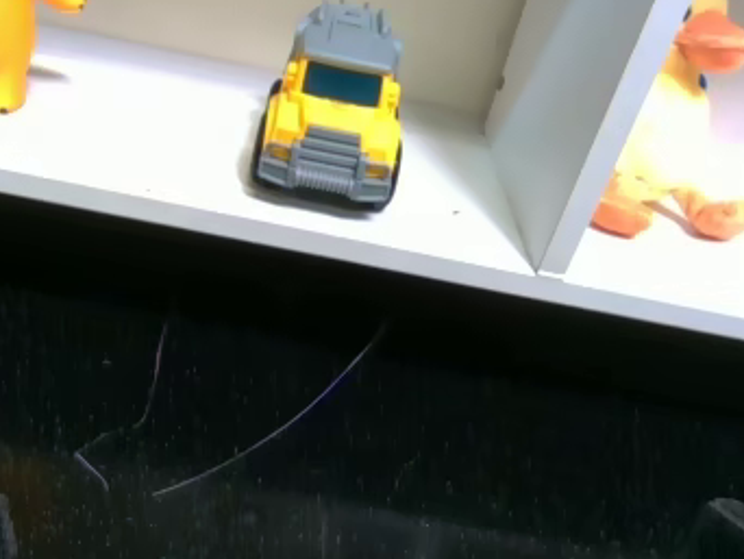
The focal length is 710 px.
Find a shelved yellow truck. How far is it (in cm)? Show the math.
Pixel: (329, 148)
Edges: (319, 193), (360, 6)
Size in the image = sqrt((360 - 319)**2 + (193 - 6)**2) = 191 px
Physical size ~ 8.2 cm
Distance from the camera = focal length * physical size / size in the image = 710 * 8.2 / 191 = 30.5 cm
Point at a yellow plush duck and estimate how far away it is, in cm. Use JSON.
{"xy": [662, 164], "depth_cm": 34.5}
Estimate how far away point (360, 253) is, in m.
0.300
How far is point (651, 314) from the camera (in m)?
0.303
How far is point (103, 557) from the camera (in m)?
0.262
